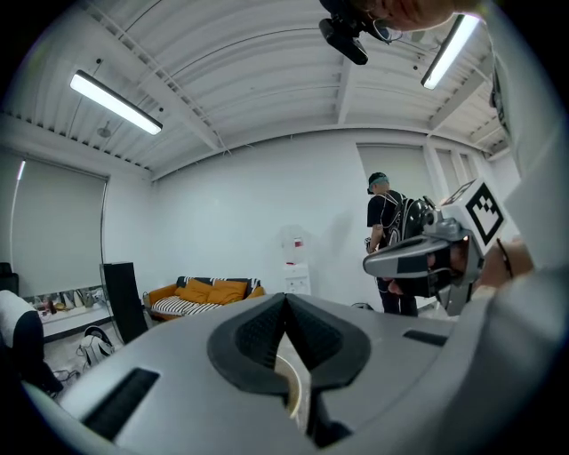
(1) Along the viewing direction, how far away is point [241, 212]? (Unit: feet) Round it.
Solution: 7 ft
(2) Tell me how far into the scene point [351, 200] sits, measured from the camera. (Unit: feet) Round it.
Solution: 6 ft
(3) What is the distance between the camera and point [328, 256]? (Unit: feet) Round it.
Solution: 6 ft
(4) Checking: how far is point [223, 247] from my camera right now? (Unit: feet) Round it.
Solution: 7 ft
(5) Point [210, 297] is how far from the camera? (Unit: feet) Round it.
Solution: 6 ft
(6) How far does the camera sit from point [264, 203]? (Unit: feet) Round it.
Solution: 6 ft
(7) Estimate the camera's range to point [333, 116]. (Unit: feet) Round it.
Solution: 6 ft
